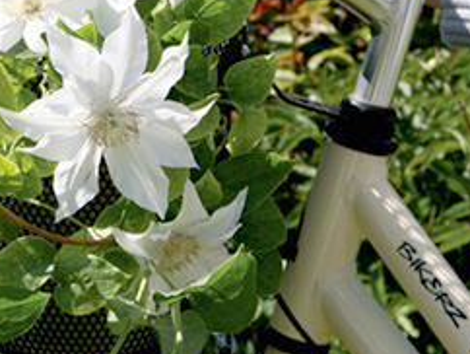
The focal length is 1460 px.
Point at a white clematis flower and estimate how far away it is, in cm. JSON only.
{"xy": [111, 119], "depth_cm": 92.0}
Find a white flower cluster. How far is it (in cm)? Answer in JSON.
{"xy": [28, 10], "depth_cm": 96.0}
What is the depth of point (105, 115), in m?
0.919
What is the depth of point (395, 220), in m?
1.168
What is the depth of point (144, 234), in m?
0.965
